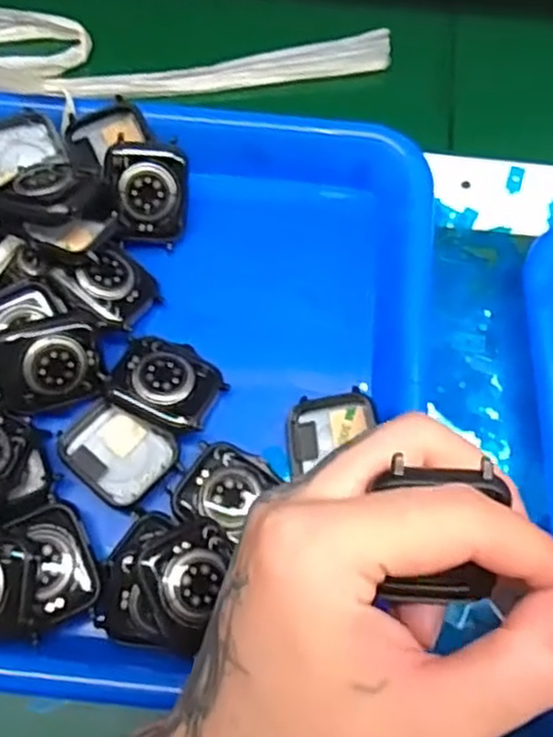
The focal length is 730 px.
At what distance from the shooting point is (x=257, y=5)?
4.000ft

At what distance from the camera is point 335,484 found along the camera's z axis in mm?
195

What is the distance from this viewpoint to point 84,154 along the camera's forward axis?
1.091 ft

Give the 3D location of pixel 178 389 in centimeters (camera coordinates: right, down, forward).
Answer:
(-4.0, 0.9, 30.0)

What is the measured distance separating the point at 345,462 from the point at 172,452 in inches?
4.82

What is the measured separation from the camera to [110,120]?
0.329m

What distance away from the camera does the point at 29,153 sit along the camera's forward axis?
0.331 metres

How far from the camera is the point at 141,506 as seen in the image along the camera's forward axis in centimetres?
29.1

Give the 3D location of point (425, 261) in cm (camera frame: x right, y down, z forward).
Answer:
(6.3, -4.6, 31.3)

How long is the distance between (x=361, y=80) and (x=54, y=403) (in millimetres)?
231

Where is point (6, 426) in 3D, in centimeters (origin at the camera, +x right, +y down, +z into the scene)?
(-10.8, 2.3, 29.1)

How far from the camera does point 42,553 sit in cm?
27.1

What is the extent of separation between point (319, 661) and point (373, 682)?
1.4 centimetres

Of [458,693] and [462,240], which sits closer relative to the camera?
[458,693]

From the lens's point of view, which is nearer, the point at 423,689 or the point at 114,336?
the point at 423,689

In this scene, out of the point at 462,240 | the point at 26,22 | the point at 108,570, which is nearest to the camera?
the point at 108,570

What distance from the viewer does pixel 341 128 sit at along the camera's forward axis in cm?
32.9

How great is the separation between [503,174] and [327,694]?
0.275m

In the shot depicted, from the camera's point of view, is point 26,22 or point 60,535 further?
point 26,22

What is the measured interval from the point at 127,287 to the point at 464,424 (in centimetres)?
15.7

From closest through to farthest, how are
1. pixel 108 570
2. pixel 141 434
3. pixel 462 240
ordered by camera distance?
1. pixel 108 570
2. pixel 141 434
3. pixel 462 240

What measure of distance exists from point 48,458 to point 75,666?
81 mm

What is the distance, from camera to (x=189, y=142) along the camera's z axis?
326mm
